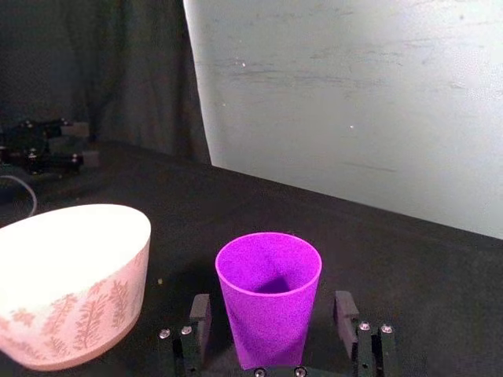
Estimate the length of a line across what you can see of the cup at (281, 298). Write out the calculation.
Physical span ≈ 5.2 cm
Edges: (225, 302), (314, 296)
Span in the image = √((314 - 225)² + (302 - 296)²) = 89 px
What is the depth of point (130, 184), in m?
0.543
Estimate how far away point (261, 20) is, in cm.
76.3
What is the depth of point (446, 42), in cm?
54.5
